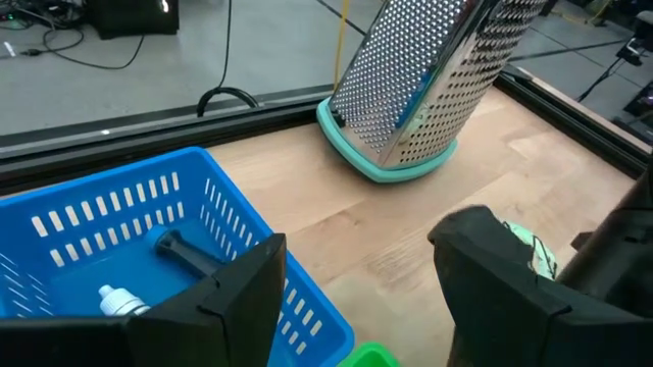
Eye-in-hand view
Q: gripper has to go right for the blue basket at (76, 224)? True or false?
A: false
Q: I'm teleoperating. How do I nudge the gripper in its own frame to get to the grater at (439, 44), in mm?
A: right by 65 / up by 71 / forward by 150
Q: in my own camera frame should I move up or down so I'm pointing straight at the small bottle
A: down
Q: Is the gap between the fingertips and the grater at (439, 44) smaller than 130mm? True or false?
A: false
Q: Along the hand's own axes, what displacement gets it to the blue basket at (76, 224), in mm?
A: left by 153 / down by 28 / forward by 69
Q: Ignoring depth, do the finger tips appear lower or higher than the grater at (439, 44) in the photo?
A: lower
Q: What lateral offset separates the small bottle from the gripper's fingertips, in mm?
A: left by 120
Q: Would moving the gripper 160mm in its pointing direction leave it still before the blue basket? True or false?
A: false
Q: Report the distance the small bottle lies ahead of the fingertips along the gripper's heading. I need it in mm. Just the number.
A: 44
